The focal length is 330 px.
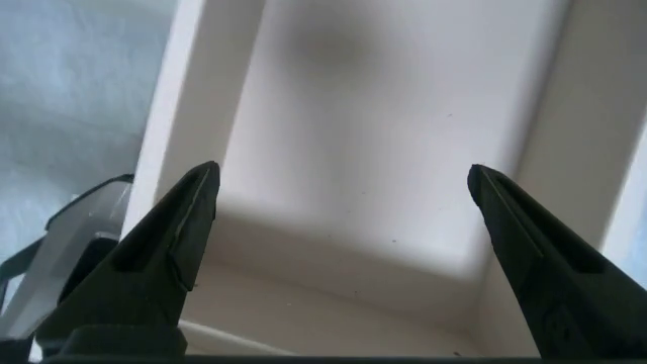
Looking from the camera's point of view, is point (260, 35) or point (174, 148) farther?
point (260, 35)

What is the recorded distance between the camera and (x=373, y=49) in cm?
36.0

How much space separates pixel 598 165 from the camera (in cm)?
24.0

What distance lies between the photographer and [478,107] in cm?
36.0

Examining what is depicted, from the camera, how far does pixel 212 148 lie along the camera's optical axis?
342 millimetres

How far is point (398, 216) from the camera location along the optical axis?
1.253 feet

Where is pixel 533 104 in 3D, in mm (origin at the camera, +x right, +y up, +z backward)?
(219, 79, -339)

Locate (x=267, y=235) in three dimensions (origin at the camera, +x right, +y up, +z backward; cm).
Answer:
(-6.5, -6.5, -39.3)

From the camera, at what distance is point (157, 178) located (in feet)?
0.829

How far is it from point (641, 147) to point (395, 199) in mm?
212

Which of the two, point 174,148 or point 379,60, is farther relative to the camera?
point 379,60

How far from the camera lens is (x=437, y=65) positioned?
1.168 feet

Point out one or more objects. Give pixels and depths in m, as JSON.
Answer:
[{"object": "pale drawer floor", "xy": [384, 121], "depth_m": 0.371}]

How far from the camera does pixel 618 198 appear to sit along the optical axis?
218mm

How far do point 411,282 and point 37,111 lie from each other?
2.945 feet

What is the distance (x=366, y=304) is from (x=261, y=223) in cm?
15.9

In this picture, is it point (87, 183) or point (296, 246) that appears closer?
point (296, 246)

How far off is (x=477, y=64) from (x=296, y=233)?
27.4cm
